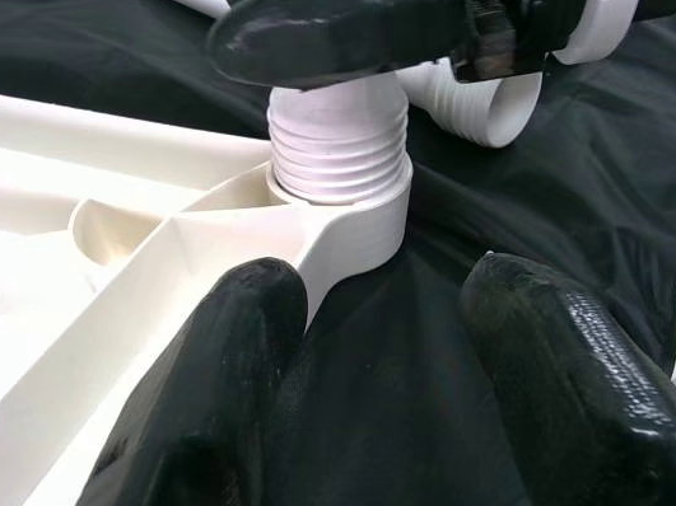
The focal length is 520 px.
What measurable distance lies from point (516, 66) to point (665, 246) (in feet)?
0.451

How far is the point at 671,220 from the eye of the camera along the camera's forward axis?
9.23 inches

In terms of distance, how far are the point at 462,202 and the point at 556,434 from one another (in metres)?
0.165

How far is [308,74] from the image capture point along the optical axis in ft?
0.410

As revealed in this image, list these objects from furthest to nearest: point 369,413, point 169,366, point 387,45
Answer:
point 369,413
point 387,45
point 169,366

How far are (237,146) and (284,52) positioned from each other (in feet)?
0.299

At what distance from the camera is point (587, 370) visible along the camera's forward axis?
0.203 feet

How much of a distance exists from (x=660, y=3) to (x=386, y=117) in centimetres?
7.9

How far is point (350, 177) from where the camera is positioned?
0.177m

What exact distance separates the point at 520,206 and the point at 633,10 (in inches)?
4.51

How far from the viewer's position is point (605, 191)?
0.230 m

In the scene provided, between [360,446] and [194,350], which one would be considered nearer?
[194,350]

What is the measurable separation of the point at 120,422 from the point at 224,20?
0.097 metres

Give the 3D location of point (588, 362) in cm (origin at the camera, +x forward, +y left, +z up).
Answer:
(6.3, -3.0, -1.3)

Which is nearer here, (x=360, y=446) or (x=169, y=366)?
(x=169, y=366)

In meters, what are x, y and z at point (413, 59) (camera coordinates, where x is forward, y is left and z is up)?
(0.124, -0.018, 0.047)

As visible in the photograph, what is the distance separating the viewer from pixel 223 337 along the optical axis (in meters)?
0.067

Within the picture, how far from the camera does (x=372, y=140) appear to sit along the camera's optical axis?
0.172 meters

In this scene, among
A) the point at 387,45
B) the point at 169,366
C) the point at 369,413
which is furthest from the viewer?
the point at 369,413

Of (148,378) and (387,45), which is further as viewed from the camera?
(387,45)

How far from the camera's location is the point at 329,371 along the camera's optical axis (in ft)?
0.597

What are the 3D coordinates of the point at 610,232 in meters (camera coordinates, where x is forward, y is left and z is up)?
(0.227, -0.120, 0.009)

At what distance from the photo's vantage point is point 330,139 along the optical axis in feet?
0.555
